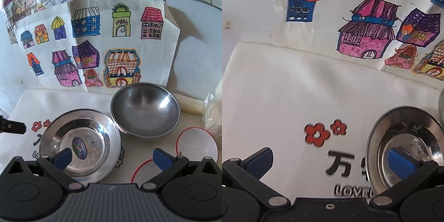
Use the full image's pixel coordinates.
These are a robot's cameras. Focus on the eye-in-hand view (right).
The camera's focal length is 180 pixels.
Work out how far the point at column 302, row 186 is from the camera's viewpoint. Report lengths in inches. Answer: about 7.6 inches
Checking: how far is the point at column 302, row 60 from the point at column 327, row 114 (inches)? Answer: about 3.6 inches
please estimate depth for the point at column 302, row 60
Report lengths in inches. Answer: about 10.3 inches
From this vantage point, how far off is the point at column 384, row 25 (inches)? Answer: about 8.4 inches
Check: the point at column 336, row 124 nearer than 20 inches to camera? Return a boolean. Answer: true
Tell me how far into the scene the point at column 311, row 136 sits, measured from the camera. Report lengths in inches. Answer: about 8.6 inches
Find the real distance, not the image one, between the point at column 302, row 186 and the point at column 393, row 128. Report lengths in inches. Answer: about 5.5 inches
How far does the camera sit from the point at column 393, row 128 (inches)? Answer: about 9.3 inches
